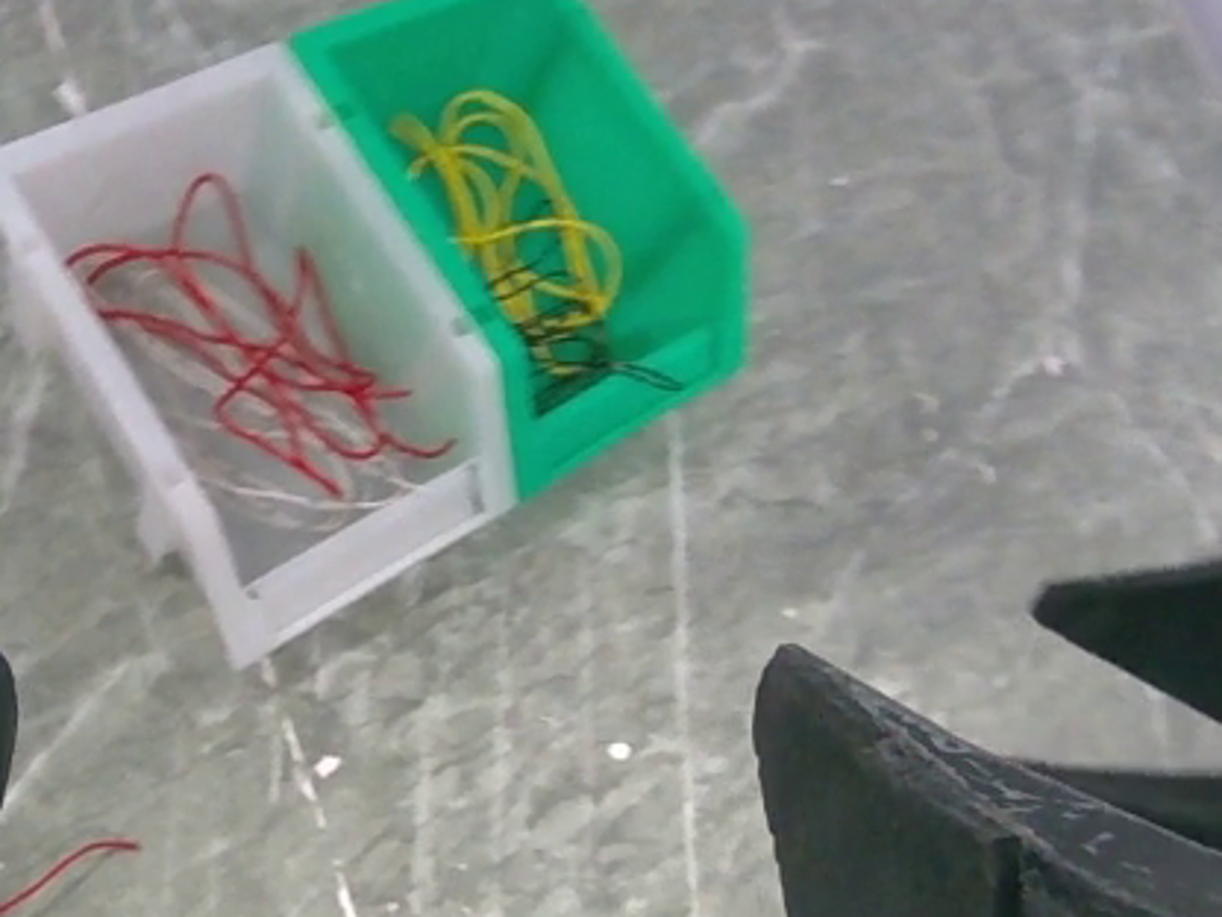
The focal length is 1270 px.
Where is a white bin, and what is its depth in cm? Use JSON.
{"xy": [83, 180], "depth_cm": 43.1}
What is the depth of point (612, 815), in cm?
47.5
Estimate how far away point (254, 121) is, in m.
0.459
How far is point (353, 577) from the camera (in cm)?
43.9
